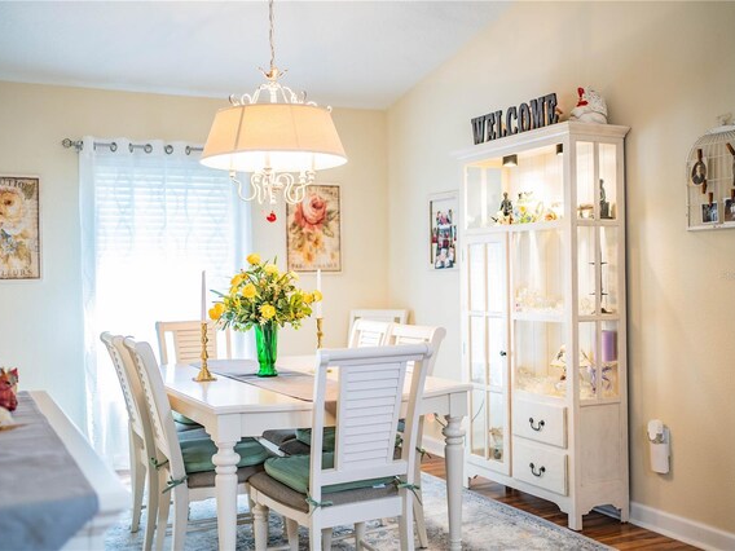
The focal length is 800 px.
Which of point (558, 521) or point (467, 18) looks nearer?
point (558, 521)

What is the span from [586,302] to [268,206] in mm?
2574

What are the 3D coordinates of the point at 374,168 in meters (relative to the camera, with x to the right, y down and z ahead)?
(0.05, -0.81, 6.12)

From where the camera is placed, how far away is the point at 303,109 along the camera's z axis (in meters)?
3.24

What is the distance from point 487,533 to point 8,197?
343 centimetres

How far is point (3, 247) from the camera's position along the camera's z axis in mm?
4879

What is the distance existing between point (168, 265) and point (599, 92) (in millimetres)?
2892

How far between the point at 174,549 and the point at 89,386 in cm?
220

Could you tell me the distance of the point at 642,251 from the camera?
3938mm

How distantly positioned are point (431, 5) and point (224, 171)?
5.94 feet

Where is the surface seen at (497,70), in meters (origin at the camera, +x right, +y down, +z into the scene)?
(0.80, -1.26, 4.93)

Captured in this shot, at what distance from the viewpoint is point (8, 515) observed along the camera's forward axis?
4.32 ft

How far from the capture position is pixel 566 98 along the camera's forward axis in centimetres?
437

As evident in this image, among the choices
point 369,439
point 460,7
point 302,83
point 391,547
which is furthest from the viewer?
point 302,83

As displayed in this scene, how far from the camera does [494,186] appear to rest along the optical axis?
180 inches

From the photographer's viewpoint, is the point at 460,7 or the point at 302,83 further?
the point at 302,83

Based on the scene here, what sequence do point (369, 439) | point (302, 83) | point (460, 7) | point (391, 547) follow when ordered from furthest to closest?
point (302, 83) > point (460, 7) > point (391, 547) > point (369, 439)

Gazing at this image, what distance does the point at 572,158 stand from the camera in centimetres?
391

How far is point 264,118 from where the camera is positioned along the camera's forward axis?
319 cm

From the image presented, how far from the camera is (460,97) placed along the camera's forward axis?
17.3ft

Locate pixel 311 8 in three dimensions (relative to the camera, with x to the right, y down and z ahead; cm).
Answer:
(-32, -152, 455)

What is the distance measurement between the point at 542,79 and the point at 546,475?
2.17m

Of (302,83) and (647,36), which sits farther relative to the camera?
(302,83)
